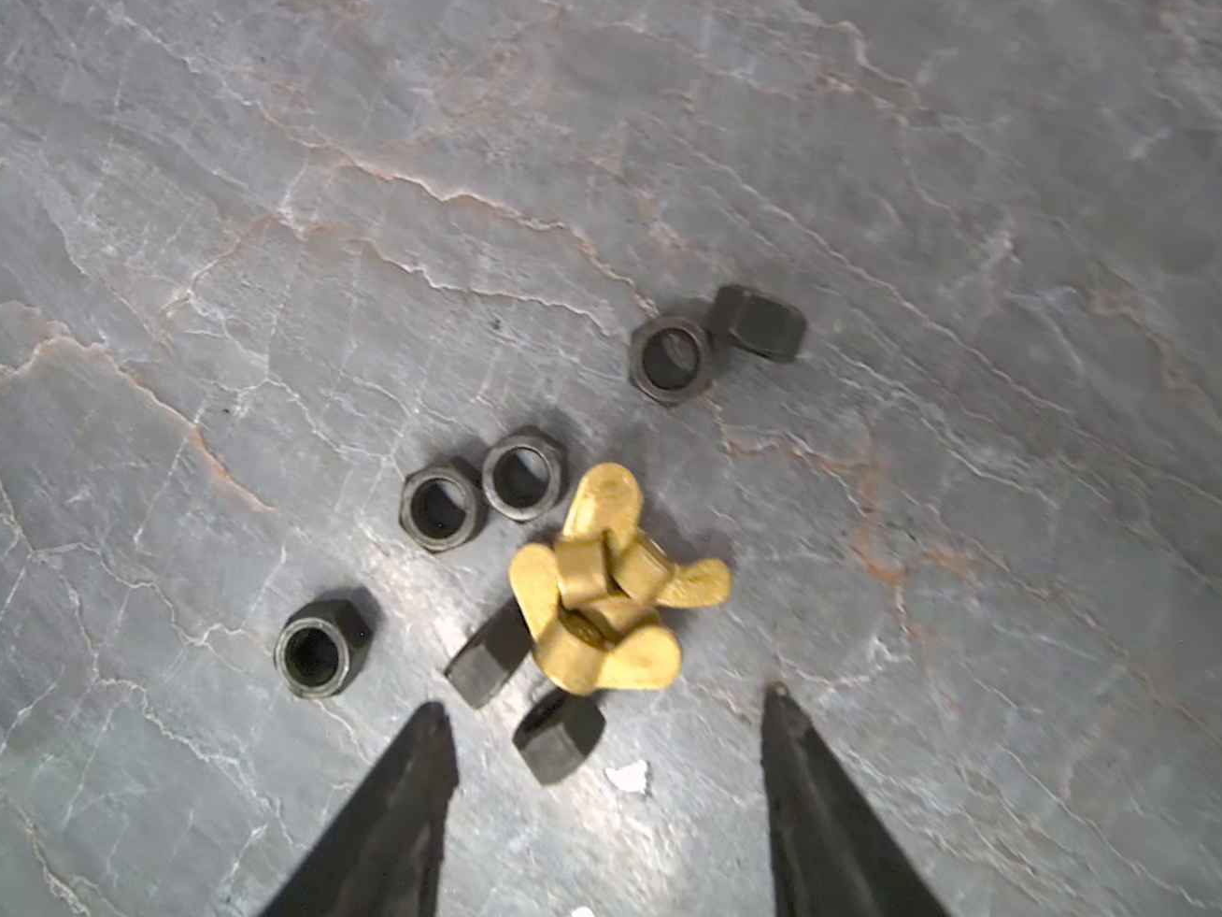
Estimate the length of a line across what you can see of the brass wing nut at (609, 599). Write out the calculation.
Real span ≈ 3.9 cm
Endpoints: (546, 674), (656, 546)
Apparent span = √((656 − 546)² + (674 − 546)²) = 169 px
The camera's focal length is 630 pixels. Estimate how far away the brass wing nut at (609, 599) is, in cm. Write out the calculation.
Distance = focal length × real span / apparent span = 630 × 3.9 / 169 = 14.5 cm
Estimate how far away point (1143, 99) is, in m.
0.16
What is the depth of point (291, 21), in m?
0.17
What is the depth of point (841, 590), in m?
0.17
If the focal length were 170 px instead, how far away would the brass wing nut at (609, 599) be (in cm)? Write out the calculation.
Distance = focal length × real span / apparent span = 170 × 3.9 / 169 = 3.9 cm
